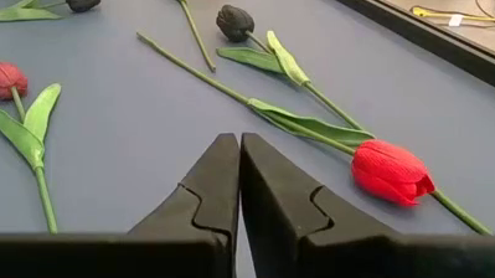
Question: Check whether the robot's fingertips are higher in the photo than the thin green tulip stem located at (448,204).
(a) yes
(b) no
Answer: a

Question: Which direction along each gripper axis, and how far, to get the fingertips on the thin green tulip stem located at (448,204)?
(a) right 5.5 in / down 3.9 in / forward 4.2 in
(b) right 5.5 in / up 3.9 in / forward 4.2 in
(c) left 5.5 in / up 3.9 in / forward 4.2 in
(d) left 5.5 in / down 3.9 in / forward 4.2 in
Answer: a

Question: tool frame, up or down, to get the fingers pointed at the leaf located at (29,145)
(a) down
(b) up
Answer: a

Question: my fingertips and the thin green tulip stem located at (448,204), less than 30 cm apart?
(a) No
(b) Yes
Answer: b

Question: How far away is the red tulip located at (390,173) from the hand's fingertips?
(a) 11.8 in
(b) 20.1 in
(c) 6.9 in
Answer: c

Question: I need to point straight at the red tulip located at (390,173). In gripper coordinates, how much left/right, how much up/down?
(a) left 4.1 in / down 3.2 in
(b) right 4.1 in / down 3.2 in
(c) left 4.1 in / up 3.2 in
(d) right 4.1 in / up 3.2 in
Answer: b

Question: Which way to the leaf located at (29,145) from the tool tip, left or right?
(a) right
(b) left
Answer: b

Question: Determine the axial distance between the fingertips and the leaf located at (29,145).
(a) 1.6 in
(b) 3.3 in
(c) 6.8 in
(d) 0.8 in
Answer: c

